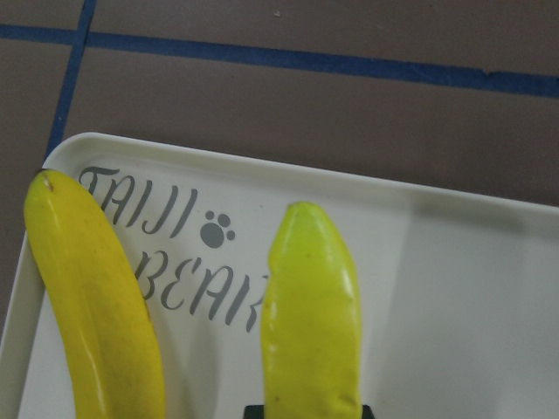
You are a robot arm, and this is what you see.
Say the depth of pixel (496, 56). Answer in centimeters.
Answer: Roughly 18.7 cm.
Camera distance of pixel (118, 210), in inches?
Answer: It's about 9.1 in away.
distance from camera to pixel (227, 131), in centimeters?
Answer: Close to 22.0 cm.
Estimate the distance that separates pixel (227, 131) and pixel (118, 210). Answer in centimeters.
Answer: Somewhere around 7.7 cm.
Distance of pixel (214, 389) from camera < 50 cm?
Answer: yes
